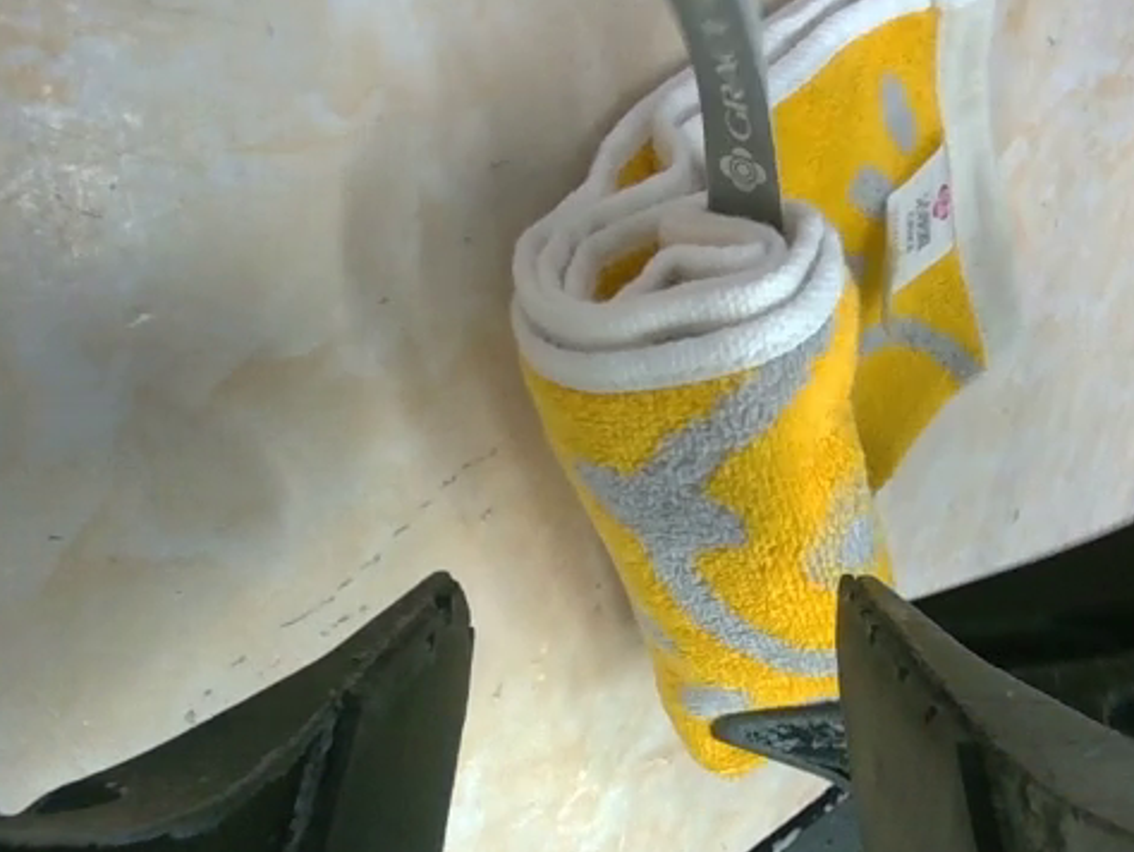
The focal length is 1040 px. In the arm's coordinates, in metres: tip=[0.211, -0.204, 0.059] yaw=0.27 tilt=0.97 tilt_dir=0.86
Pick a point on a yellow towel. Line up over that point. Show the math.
Yellow towel: at (750, 353)
Where the gripper would land: (423, 504)
Gap right in the picture ≈ 0.020 m
Gap up in the picture ≈ 0.033 m
Picture right, in the arm's axes = (cos(yaw), sin(yaw)) = (cos(0.27), sin(0.27)) = (0.964, 0.267)
Picture up, in the arm's axes = (-sin(yaw), cos(yaw)) = (-0.267, 0.964)
Move = gap right · picture right + gap up · picture up = 0.020 · (0.964, 0.267) + 0.033 · (-0.267, 0.964) = (0.010, 0.037) m
Goal = tip + move = (0.211, -0.204) + (0.010, 0.037) = (0.221, -0.167) m
Length of the move = √(0.010² + 0.037²) = 0.038 m
Lined up before the move (within 0.02 m)? 0.038 ≥ 0.02, so no
